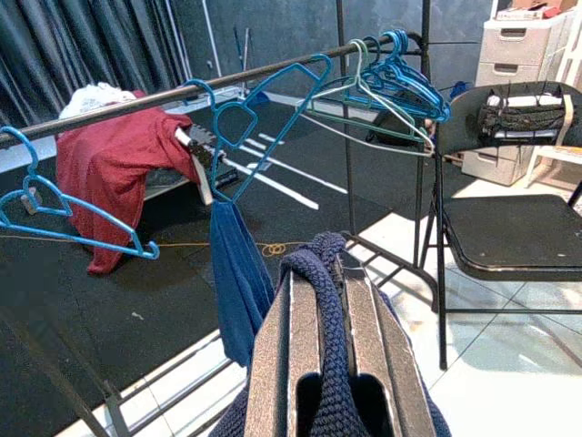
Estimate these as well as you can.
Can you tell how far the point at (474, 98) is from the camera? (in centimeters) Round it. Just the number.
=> 111
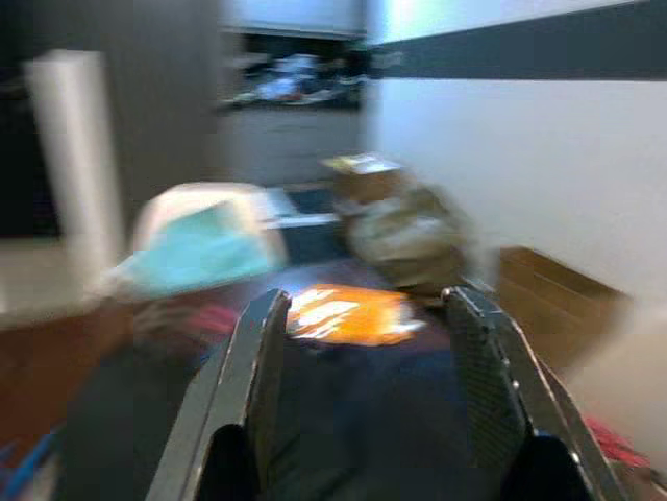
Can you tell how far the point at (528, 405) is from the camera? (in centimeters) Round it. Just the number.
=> 7
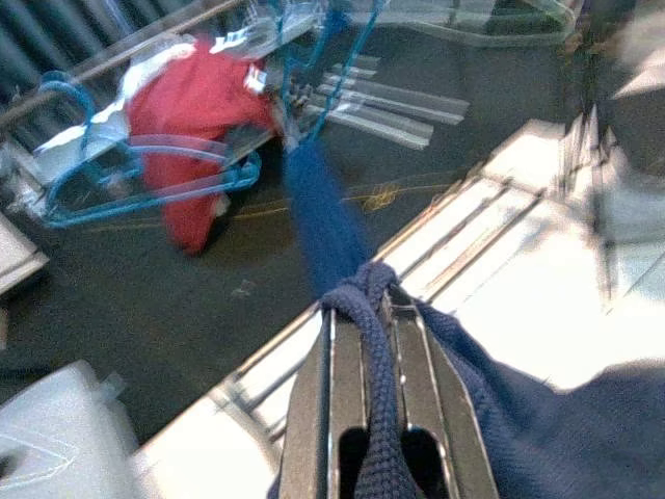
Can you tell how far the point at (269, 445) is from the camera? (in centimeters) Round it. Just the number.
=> 107
